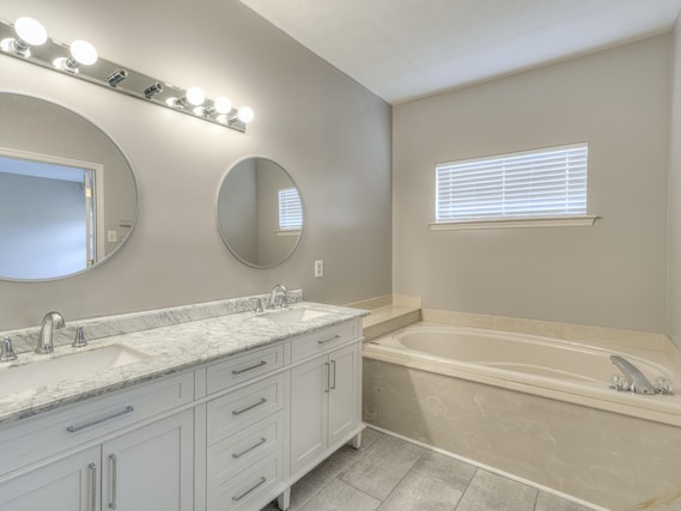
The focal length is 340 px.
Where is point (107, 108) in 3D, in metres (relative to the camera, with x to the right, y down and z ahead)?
(-0.98, -0.62, 1.45)

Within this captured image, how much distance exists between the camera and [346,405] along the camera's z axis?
193 cm

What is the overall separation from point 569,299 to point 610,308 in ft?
0.83

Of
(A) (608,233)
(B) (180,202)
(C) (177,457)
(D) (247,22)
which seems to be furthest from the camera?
(A) (608,233)

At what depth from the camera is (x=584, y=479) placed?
1649 mm

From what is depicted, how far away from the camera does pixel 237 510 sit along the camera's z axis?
1331 mm

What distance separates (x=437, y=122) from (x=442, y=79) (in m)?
0.38

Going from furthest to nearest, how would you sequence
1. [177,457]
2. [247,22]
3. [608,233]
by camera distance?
[608,233], [247,22], [177,457]

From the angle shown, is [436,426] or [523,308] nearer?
[436,426]

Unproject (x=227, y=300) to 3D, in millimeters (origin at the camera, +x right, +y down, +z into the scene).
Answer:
(-621, 251, 1897)

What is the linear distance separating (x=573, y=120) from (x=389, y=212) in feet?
5.35

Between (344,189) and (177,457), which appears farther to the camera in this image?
(344,189)

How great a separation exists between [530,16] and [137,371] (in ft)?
8.86

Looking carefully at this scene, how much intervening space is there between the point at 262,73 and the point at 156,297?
1.47m

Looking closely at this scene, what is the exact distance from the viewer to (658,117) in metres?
2.24

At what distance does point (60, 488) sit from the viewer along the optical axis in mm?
898

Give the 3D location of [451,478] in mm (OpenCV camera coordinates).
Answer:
(596, 1190, 1821)

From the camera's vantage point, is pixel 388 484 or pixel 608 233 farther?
pixel 608 233

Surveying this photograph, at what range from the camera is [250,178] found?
6.69 ft

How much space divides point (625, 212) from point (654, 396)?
134 centimetres

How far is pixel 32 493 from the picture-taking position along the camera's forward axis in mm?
855

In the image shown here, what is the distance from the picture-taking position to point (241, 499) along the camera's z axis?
4.42 ft

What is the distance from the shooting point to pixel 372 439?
2180 mm
